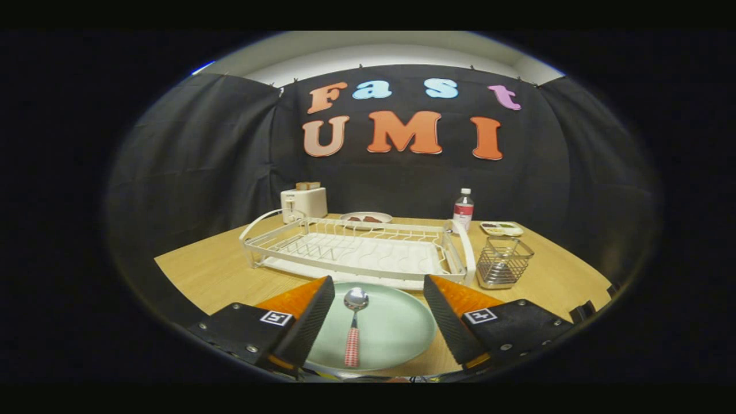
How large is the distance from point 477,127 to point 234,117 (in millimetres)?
1320

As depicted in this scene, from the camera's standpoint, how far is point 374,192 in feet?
2.87

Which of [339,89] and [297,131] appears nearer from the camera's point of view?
[339,89]

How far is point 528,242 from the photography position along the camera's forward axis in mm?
435

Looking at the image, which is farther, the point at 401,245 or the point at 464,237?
the point at 401,245

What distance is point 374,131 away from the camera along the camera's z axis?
81.7 centimetres

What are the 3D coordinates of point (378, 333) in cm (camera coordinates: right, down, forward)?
(0.6, 16.9, 18.9)

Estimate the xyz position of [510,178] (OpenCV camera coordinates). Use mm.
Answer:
(618, -186, 668)

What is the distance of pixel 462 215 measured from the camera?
1.765ft

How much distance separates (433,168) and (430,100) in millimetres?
388

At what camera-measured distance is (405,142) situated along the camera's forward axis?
30.84 inches

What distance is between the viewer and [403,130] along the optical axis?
2.537ft

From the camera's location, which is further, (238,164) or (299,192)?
(238,164)

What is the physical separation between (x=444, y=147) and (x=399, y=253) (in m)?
0.58

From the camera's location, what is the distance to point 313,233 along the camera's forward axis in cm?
60.0

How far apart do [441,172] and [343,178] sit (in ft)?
1.53

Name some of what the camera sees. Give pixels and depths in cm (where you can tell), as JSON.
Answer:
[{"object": "water bottle", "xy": [463, 210]}, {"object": "pale green plate", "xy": [397, 330], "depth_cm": 19.1}, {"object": "small tray", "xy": [501, 229], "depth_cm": 55.8}, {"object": "metal spoon", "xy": [353, 328]}, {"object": "wire basket", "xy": [505, 262]}, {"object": "white toaster", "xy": [303, 202], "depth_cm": 66.2}]

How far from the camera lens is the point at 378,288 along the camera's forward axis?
0.27 metres
